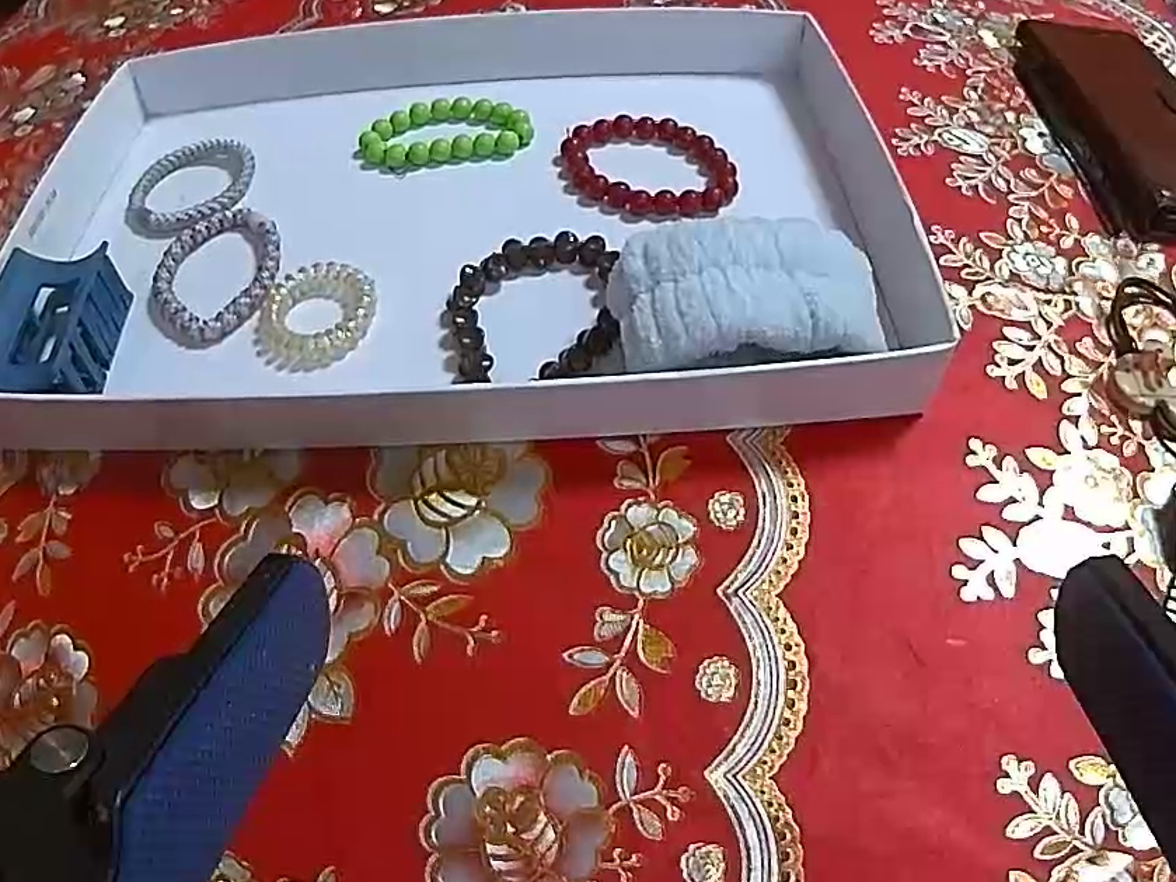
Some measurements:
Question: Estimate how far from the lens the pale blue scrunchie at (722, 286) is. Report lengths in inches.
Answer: 9in

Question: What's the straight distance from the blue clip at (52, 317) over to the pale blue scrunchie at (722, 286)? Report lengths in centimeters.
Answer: 24cm

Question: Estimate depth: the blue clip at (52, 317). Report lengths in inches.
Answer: 10in

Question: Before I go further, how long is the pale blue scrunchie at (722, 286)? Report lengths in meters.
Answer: 0.08m

